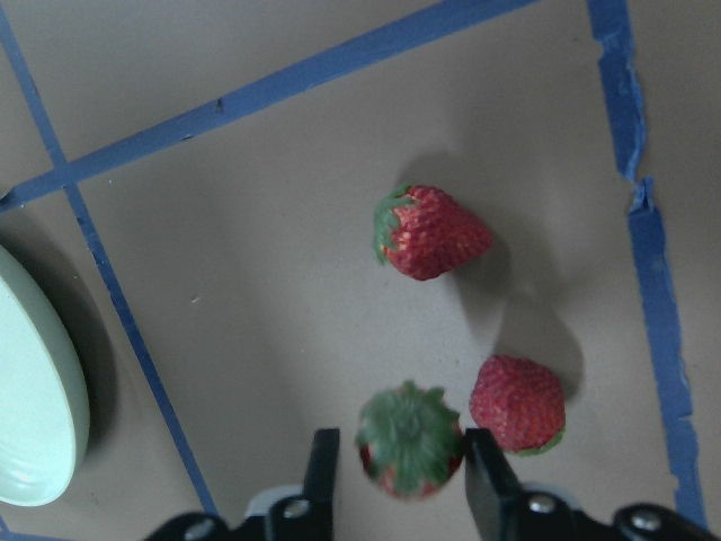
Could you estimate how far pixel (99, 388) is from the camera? 29.7 cm
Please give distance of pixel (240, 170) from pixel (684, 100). 15.5 cm
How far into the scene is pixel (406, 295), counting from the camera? 20.3 cm
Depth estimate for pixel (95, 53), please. 21.9 cm
